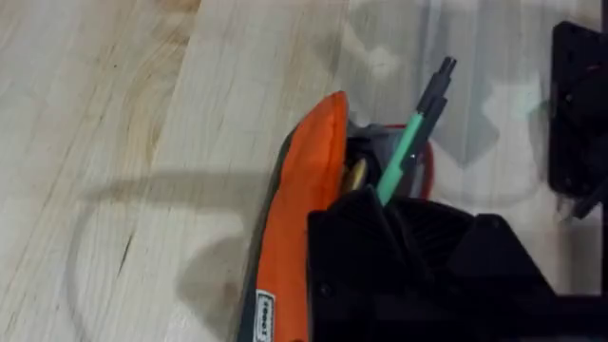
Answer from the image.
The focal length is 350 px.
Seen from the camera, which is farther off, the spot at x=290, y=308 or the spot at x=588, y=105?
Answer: the spot at x=588, y=105
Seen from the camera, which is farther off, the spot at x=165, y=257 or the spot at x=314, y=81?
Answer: the spot at x=314, y=81
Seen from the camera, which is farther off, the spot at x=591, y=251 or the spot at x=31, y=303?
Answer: the spot at x=591, y=251
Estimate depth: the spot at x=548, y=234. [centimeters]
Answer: approximately 35.1 cm
